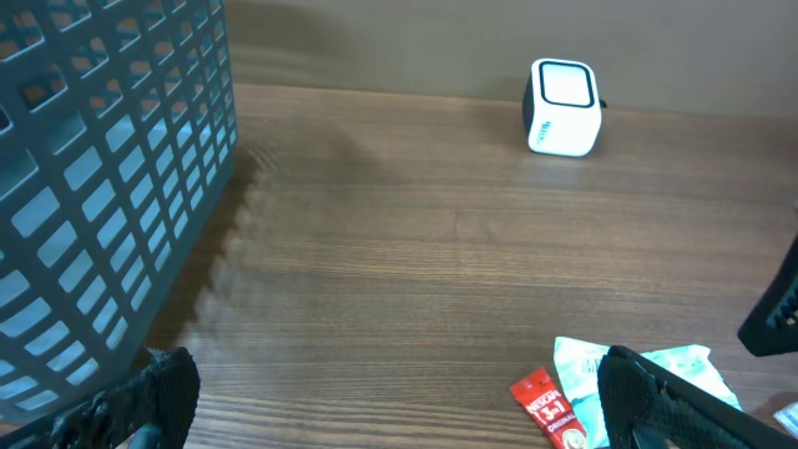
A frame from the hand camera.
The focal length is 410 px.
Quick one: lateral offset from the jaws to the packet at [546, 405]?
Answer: My estimate is 110 mm right.
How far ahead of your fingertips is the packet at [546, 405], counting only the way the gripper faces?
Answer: 140 mm or so.
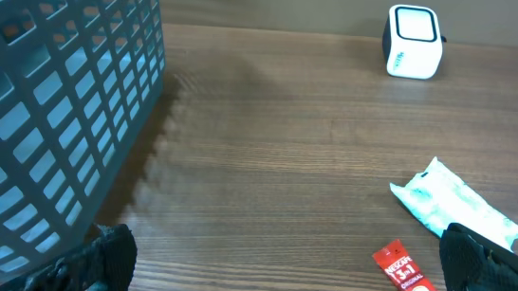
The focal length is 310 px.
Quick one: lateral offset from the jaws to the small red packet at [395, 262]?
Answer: My estimate is 106 mm right.
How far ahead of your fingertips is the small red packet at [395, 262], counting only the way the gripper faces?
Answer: 146 mm or so.
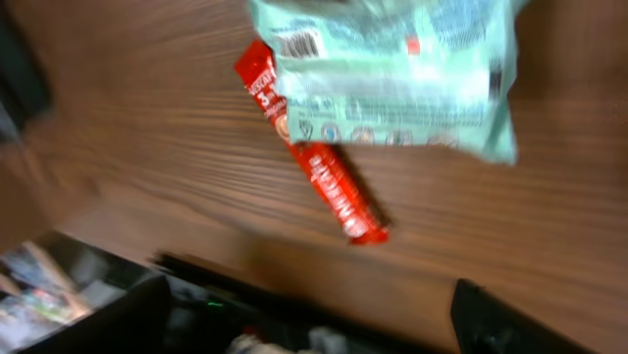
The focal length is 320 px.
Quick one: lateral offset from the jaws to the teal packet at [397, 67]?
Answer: My estimate is 36 mm right.
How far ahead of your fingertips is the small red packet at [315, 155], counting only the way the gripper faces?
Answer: 126 mm or so.
